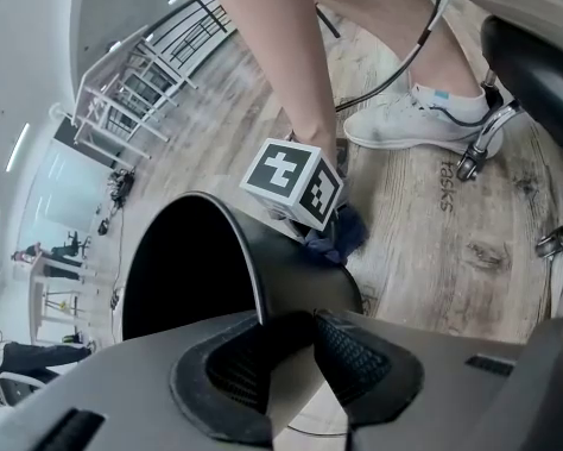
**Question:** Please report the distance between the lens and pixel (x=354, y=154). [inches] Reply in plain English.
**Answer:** That's 14.0 in.

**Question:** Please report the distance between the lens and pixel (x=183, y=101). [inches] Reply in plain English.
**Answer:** That's 58.6 in.

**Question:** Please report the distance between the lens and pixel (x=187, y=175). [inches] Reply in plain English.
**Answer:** That's 30.2 in.

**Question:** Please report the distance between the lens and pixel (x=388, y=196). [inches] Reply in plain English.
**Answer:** That's 11.5 in.

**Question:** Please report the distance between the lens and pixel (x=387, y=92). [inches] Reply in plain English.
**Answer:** That's 13.9 in.

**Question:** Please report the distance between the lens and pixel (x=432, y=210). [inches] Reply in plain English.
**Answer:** That's 9.6 in.

